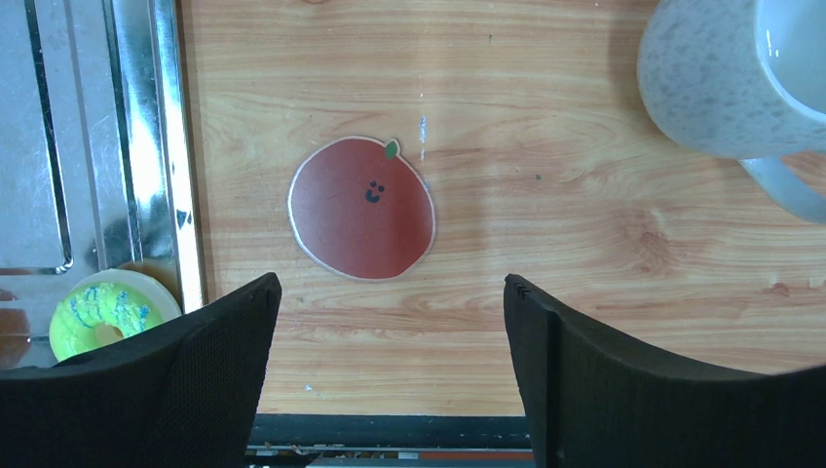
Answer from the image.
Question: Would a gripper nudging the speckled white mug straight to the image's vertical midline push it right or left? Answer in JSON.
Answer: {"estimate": "left"}

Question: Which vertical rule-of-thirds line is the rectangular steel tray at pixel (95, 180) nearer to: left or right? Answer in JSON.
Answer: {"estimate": "left"}

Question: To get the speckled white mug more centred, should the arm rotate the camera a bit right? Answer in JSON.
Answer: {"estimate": "yes"}

